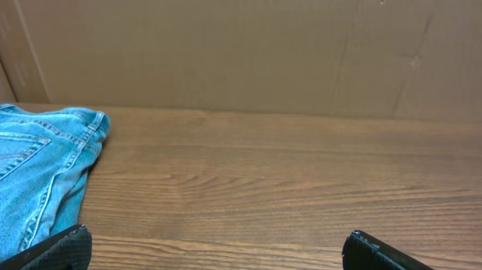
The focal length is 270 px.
left or right from the jaws to the cloth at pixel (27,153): left
end effector to the cloth axial (m): 0.230
